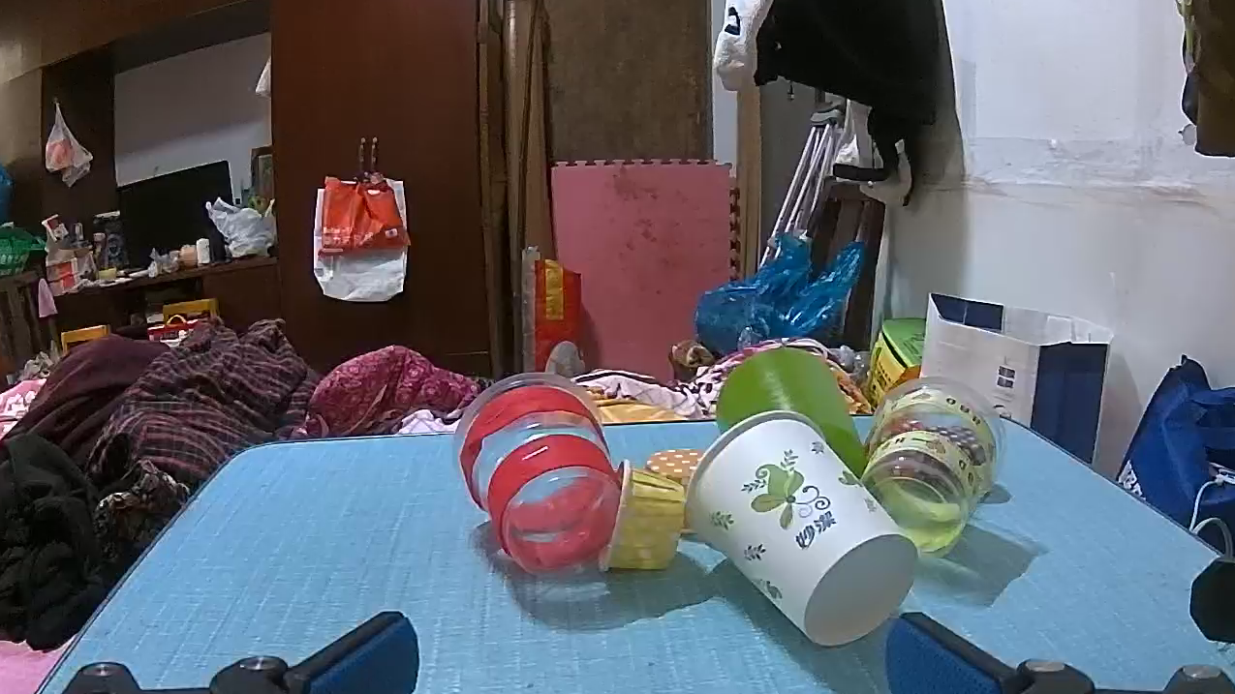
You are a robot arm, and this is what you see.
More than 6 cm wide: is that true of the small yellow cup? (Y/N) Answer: N.
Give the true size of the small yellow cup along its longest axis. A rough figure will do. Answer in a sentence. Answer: It comes to about 4 cm.
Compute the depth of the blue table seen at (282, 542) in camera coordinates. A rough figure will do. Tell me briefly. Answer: 33 cm, roughly.
